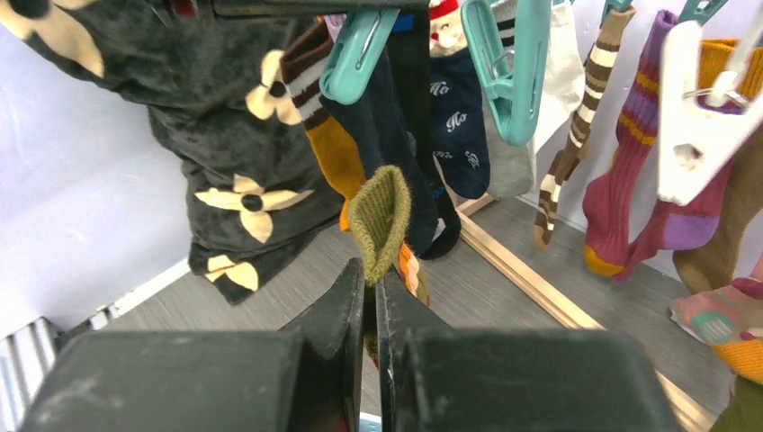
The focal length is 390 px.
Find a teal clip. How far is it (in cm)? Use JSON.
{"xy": [366, 29], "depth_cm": 14.5}
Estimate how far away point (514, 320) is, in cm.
53.2
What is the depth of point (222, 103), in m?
0.460
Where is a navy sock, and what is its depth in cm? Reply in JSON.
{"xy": [459, 141], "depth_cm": 48.9}
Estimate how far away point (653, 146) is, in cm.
40.3
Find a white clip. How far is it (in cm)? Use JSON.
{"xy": [703, 135], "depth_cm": 11.5}
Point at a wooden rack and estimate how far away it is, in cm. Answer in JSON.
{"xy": [552, 301], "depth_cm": 51.5}
